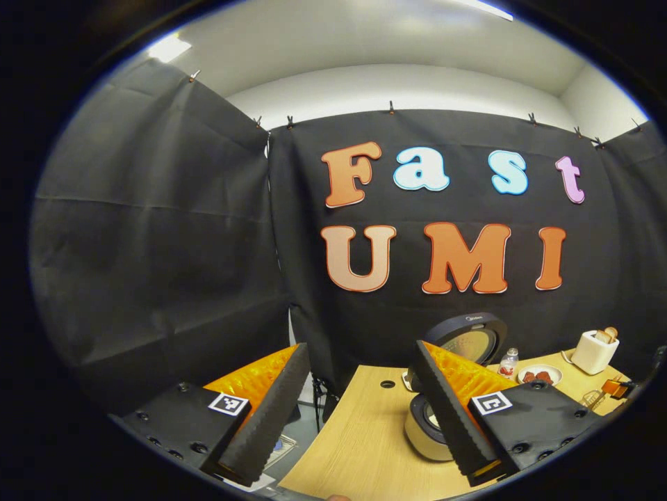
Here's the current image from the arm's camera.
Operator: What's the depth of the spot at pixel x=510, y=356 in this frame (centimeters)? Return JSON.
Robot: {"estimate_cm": 48.0}
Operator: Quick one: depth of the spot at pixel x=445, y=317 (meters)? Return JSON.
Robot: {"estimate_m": 0.790}
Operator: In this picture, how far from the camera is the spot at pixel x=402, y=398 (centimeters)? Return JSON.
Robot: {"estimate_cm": 58.8}
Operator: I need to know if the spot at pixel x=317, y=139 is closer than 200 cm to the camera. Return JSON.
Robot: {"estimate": true}
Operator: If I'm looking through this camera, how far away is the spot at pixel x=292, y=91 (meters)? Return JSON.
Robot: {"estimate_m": 1.055}
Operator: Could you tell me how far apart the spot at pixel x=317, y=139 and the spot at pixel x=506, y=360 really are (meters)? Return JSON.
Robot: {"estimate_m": 1.338}
